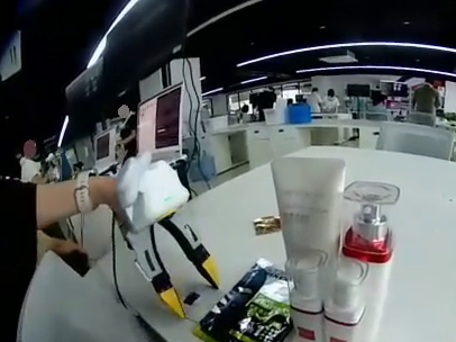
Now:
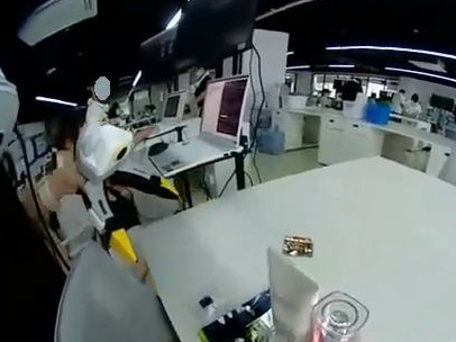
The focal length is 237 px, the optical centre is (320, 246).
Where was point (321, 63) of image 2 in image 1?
[234, 82]
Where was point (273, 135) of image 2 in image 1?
[203, 161]
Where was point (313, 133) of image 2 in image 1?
[241, 150]
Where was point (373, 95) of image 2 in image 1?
[290, 100]
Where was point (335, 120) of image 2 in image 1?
[259, 131]
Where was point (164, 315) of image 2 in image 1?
[148, 330]
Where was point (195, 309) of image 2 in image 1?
[182, 310]
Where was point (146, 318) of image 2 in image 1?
[128, 340]
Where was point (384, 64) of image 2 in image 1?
[295, 68]
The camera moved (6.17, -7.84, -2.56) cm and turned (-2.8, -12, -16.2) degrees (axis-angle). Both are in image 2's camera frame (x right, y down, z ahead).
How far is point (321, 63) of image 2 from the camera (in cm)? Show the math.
In image 1: (234, 82)
Lens distortion: too large to triangulate
Depth by eye ≈ 454.8 cm
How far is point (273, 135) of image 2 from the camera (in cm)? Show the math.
In image 1: (203, 161)
Lens distortion: too large to triangulate
Depth by eye ≈ 325.6 cm
